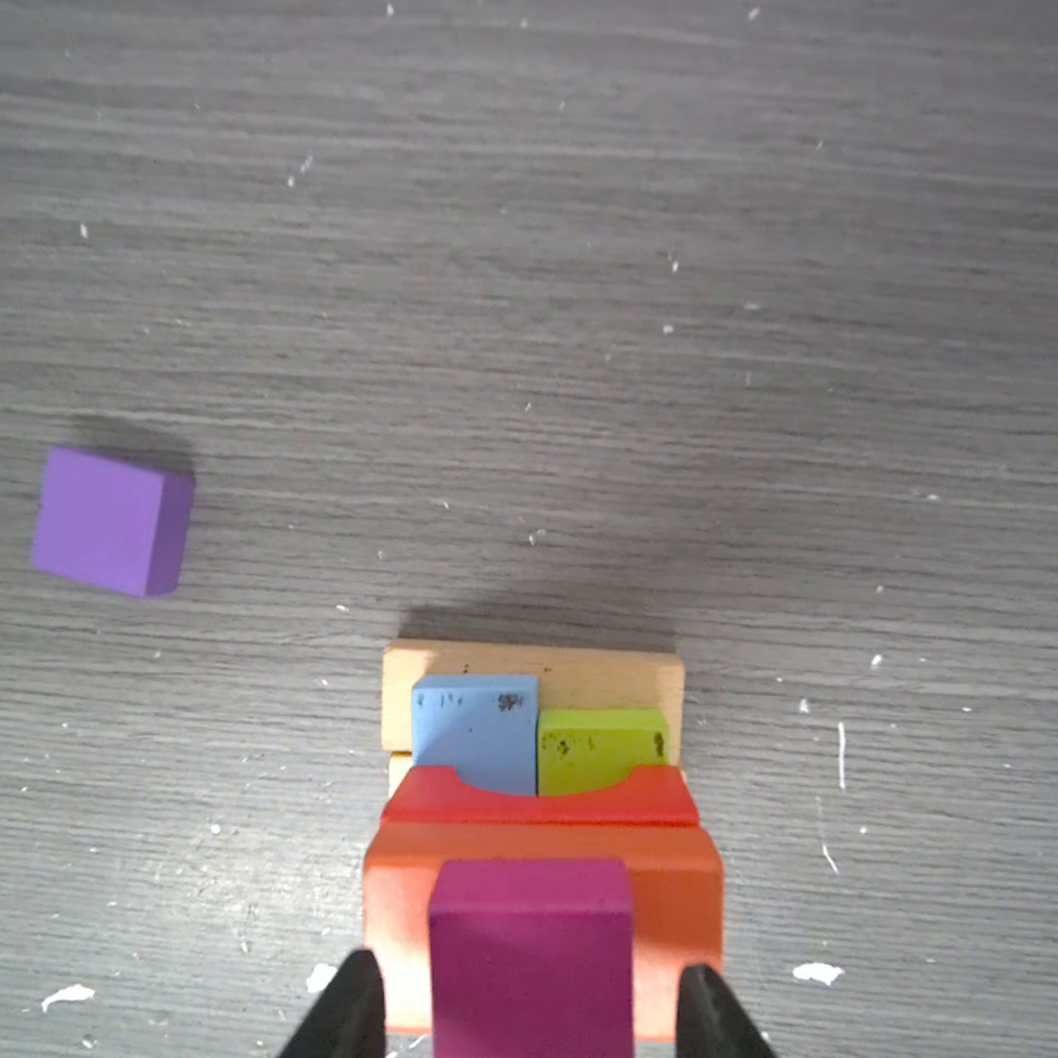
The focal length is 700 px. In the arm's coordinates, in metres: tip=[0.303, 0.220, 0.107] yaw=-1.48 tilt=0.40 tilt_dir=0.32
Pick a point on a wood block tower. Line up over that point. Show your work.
Wood block tower: pixel (541, 812)
Where the gripper would land: (530, 973)
Gap right in the image ~ -0.001 m
Gap up in the image ~ 0.009 m
Image right, in the arm's axes = (cos(yaw), sin(yaw)) = (cos(-1.48), sin(-1.48)) = (0.091, -0.996)
Image up, in the arm's axes = (-sin(yaw), cos(yaw)) = (0.996, 0.091)
Move = gap right * image right + gap up * image up = -0.001 * (0.091, -0.996) + 0.009 * (0.996, 0.091) = (0.009, 0.002) m
Goal = tip + move = (0.303, 0.220) + (0.009, 0.002) = (0.312, 0.222) m
Length of the move = sqrt(0.009**2 + 0.002**2) = 0.009 m
Lined up already (within 0.02 m)? 0.009 < 0.02, so yes
